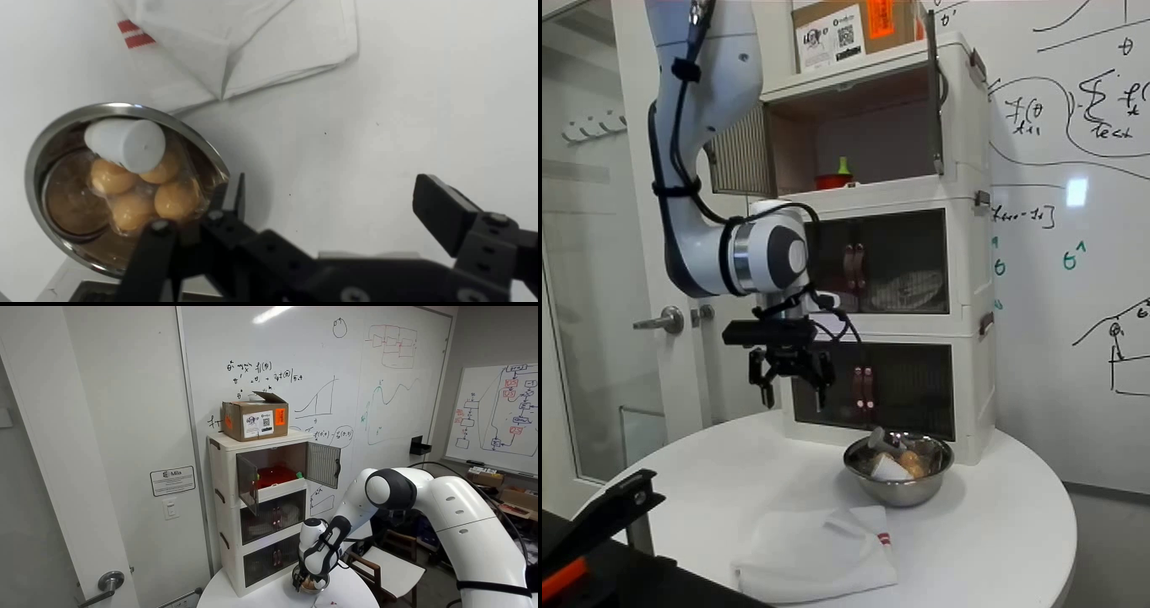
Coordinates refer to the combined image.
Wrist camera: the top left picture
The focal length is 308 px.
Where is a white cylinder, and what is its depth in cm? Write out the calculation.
Position in the image: (142, 144)
Edges: (93, 123), (162, 156)
Apparent size = √((162 - 93)² + (156 - 123)²) = 76 px
True size ≈ 6.4 cm
Distance = focal length × true size / apparent size = 308 × 6.4 / 76 = 25.9 cm
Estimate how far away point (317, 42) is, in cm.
30.7
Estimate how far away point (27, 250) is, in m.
0.412
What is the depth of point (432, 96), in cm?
33.4
